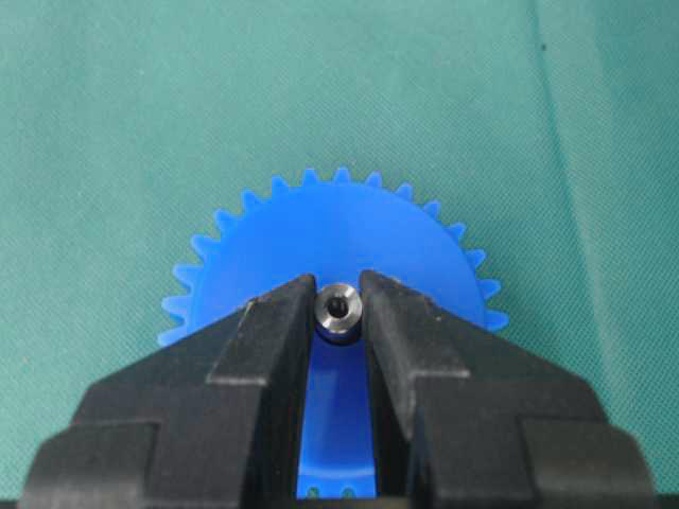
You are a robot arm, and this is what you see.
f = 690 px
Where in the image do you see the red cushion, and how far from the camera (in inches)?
I can't spot any red cushion.
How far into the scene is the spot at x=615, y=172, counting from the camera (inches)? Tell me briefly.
The spot at x=615, y=172 appears at a camera distance of 8.8 inches.
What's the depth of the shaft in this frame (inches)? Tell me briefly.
Measured from the camera, the shaft is 6.7 inches away.
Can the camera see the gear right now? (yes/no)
Yes
